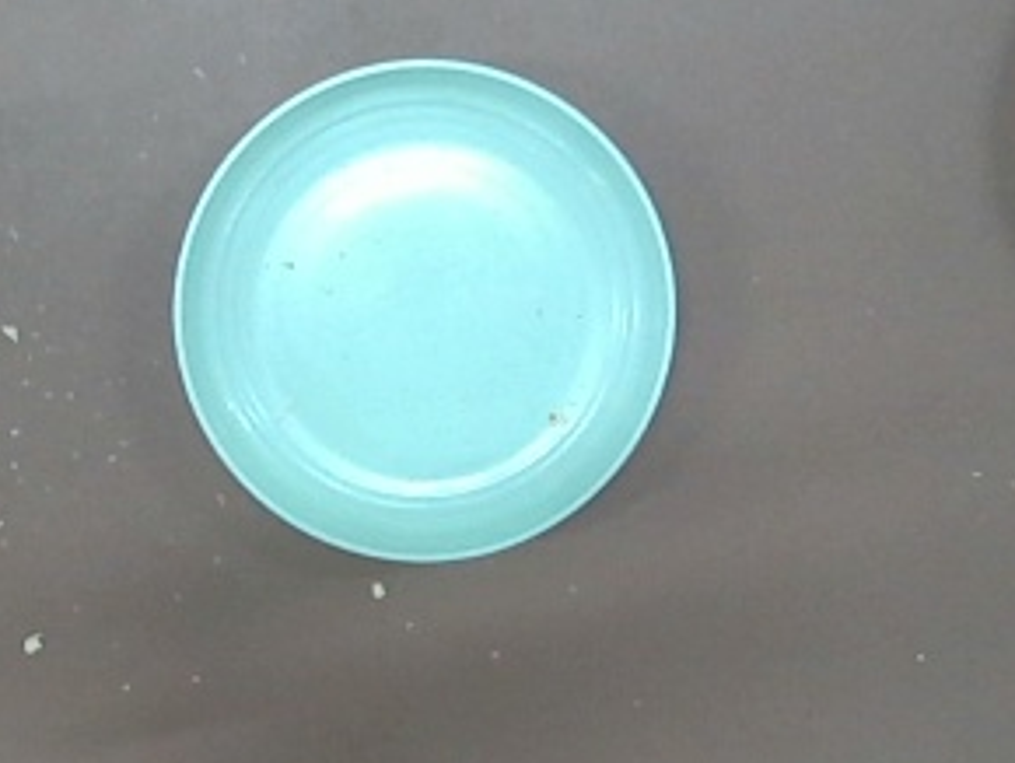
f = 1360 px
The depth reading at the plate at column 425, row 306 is 555 millimetres.
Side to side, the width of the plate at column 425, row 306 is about 198 millimetres.
